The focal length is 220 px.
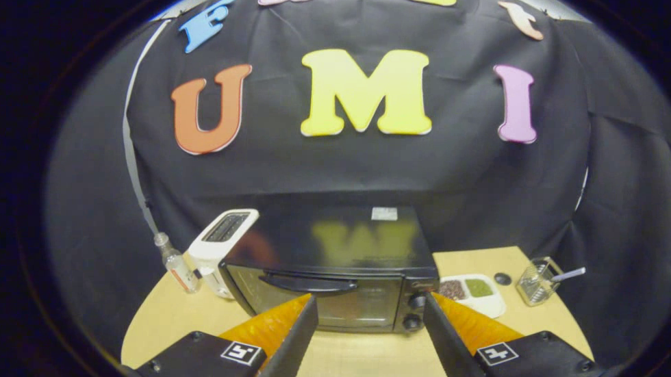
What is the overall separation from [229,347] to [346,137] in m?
0.571

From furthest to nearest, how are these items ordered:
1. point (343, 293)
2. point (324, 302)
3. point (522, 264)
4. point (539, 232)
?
point (539, 232) > point (522, 264) > point (324, 302) > point (343, 293)

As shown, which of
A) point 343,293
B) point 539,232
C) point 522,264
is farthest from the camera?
point 539,232

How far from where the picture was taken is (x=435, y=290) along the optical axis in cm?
24.0

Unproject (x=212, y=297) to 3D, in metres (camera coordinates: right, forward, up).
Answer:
(-0.335, 0.431, -0.299)

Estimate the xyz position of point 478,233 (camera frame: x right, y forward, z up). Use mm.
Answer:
(460, 593, -160)

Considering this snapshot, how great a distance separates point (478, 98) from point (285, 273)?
672 millimetres

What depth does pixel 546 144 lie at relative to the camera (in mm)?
462

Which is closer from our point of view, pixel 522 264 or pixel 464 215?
pixel 522 264

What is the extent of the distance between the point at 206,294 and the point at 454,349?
0.600 m

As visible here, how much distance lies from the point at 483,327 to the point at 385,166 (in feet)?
1.760

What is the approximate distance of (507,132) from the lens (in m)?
0.476

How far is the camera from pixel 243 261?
0.986 feet

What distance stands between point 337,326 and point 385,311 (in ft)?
0.364

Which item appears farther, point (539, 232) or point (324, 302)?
point (539, 232)

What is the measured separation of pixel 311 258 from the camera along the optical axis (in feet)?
0.986

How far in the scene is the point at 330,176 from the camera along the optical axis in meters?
0.606

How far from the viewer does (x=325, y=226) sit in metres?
0.392

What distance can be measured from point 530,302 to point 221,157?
0.948 m

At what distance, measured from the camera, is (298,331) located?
0.096 metres

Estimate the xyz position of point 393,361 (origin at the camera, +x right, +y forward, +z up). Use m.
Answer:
(0.083, 0.252, -0.338)

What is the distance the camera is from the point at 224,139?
0.595 m

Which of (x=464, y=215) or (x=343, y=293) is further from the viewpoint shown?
(x=464, y=215)
